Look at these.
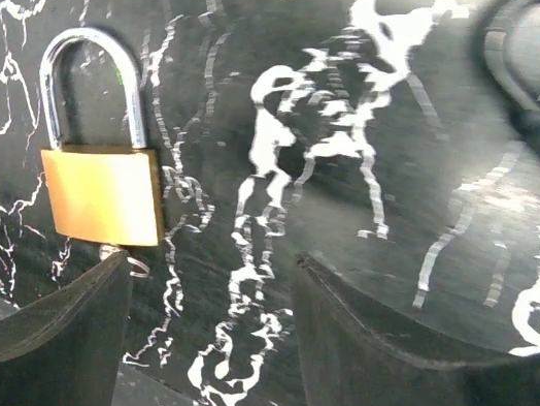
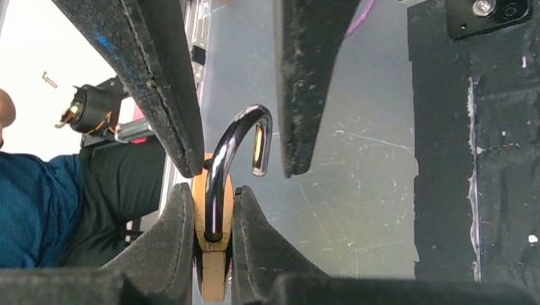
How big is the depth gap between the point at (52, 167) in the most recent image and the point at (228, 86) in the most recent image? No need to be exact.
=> About 28 cm.
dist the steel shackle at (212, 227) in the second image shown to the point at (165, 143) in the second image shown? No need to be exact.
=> About 3 cm, straight-line.
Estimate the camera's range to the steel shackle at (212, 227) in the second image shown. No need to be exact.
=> Around 11 cm.
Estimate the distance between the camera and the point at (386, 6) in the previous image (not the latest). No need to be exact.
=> It's about 18 cm away.
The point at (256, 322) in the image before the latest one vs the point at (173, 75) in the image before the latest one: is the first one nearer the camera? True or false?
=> false
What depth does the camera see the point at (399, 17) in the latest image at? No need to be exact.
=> 49 cm, roughly.
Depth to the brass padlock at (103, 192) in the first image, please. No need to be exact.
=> Maybe 22 cm.
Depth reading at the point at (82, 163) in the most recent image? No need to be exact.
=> 100 cm or so.
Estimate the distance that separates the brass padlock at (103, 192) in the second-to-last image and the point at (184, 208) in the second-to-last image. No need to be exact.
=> Close to 4 cm.
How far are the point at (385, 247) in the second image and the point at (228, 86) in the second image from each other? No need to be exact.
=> Approximately 37 cm.
